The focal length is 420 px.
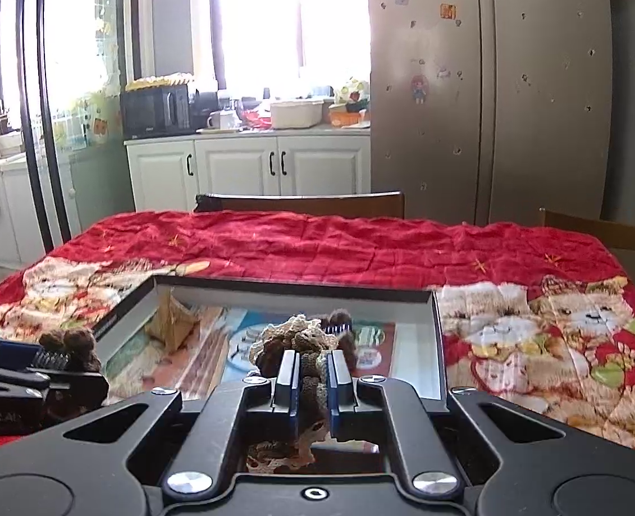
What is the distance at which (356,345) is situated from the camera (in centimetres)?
38.5

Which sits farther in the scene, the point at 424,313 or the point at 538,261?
the point at 538,261

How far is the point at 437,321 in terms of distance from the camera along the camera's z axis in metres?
0.363

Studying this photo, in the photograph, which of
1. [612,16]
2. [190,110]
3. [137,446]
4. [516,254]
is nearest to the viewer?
[137,446]

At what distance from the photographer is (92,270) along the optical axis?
1.870 ft

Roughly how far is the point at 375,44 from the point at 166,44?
5.052 feet

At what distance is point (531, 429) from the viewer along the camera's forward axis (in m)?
0.070

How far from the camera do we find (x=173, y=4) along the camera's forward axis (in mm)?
2087

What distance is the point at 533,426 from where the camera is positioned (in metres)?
0.070

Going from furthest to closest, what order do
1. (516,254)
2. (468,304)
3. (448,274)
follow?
(516,254) > (448,274) > (468,304)

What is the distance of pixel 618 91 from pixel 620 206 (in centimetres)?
44.1

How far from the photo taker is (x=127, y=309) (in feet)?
1.365

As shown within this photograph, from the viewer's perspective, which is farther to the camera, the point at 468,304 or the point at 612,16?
the point at 612,16

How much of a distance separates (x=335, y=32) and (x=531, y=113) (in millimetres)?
1249

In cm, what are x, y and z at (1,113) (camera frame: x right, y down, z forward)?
(-281.7, -129.3, 278.0)

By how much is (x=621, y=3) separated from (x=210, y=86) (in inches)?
79.77

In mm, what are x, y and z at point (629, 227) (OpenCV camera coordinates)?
(629, -61, 670)

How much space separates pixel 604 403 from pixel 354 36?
7.181 feet

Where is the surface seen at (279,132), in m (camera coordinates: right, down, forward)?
(-0.175, -0.584, 1.888)

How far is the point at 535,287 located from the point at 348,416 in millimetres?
464

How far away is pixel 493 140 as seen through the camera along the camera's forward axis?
133.9 centimetres

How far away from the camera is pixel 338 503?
0.052 meters

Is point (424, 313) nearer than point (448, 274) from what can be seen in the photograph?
Yes
